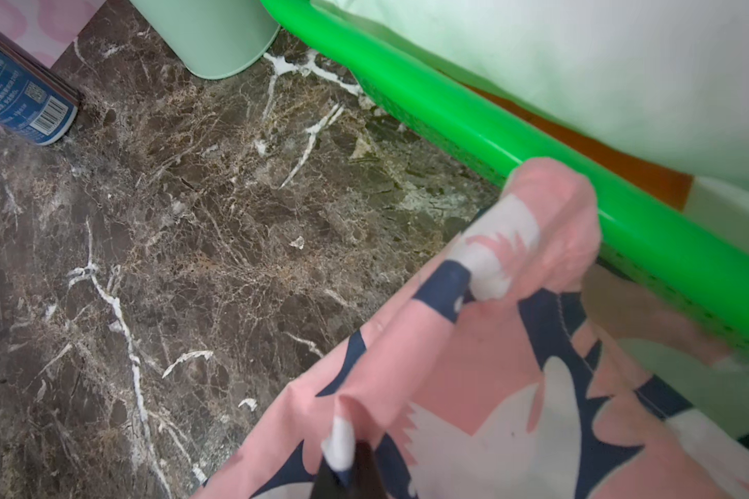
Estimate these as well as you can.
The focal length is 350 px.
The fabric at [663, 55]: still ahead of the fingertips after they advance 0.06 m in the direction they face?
No
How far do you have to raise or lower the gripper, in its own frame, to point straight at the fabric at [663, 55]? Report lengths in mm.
Up: 94 mm
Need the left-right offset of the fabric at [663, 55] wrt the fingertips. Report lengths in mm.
Right: 88 mm
